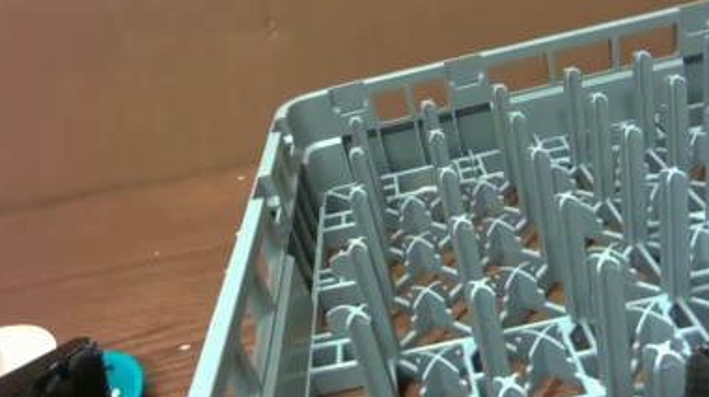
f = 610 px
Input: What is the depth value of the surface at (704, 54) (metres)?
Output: 0.410 metres
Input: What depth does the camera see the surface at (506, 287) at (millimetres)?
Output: 352 millimetres
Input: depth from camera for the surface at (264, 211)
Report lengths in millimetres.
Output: 345 millimetres
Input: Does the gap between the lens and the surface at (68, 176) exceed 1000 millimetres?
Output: no
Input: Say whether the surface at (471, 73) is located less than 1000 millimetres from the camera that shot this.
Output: yes
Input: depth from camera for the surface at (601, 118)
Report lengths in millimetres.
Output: 398 millimetres
